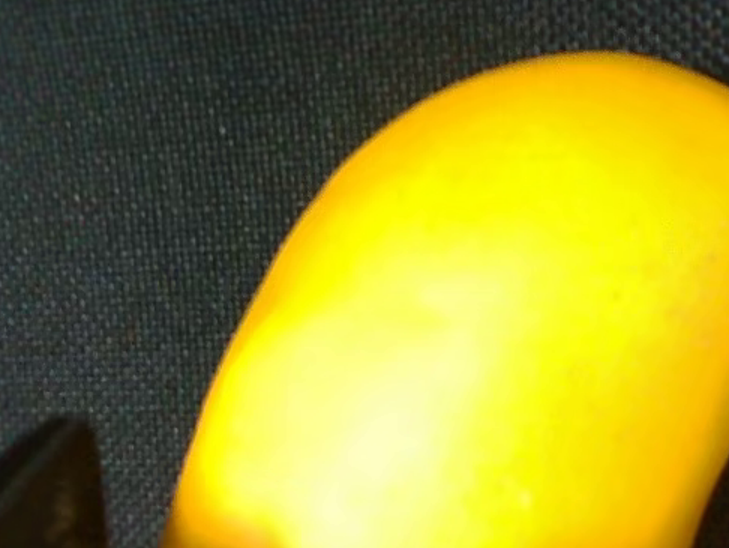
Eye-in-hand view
The distance between the lens and the spot at pixel (597, 328) is 0.088 metres.
Subtracting the depth of the spot at pixel (668, 430) from that of the spot at pixel (509, 18) gives 0.042 metres.
The range from the camera to the spot at pixel (329, 361) is 0.091 metres.
The spot at pixel (6, 116) and the spot at pixel (201, 242) are 0.039 metres apart.
Of the spot at pixel (6, 116) and the spot at pixel (548, 113), the shallower in depth is the spot at pixel (548, 113).
